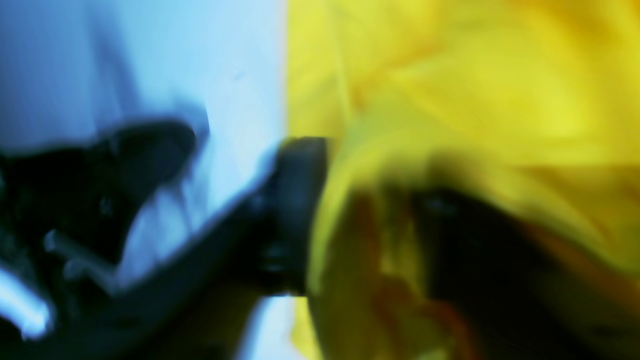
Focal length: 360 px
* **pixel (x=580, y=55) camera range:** 11.7 centimetres
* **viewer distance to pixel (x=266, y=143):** 20.5 centimetres
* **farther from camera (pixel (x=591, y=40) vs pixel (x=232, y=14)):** pixel (x=232, y=14)
